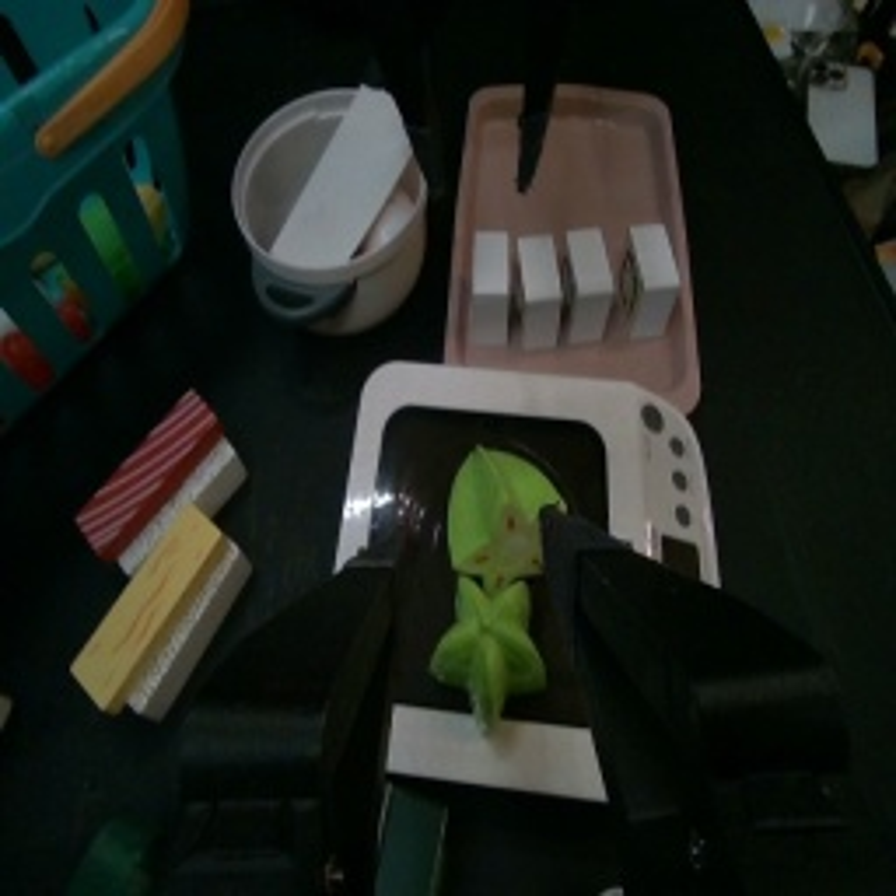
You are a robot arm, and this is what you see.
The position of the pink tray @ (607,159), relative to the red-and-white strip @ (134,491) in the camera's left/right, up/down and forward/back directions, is 0.284 m right, 0.181 m up and 0.126 m forward.
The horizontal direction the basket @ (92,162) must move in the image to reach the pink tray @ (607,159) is right.
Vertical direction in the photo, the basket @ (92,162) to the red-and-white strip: down.
